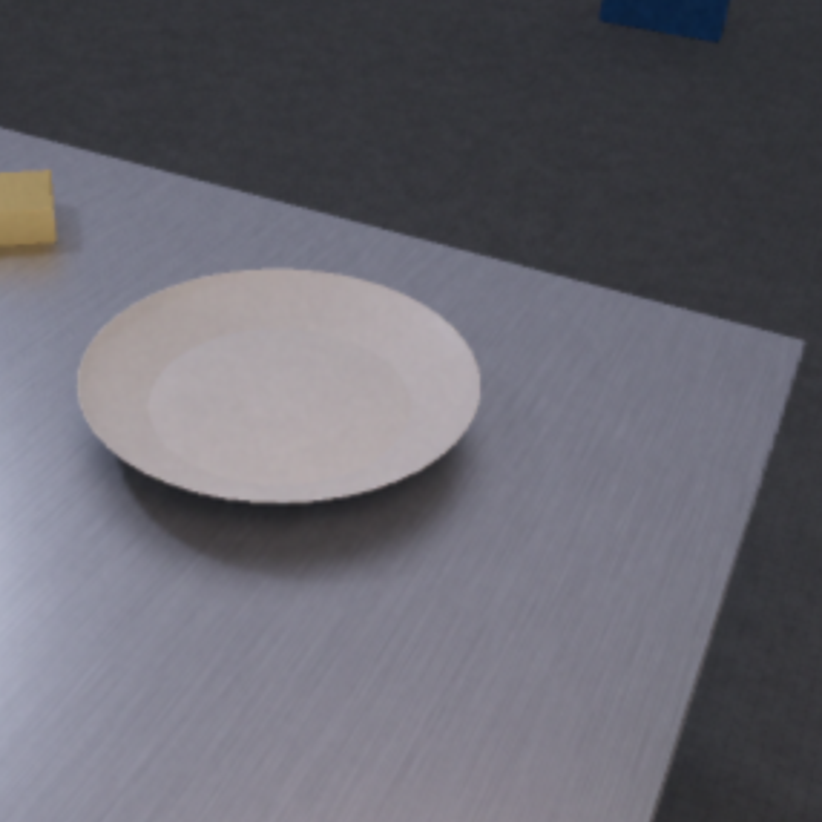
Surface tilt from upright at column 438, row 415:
62°
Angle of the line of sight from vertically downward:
53°
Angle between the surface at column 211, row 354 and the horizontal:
1°
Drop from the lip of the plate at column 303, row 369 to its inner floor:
2.6 cm
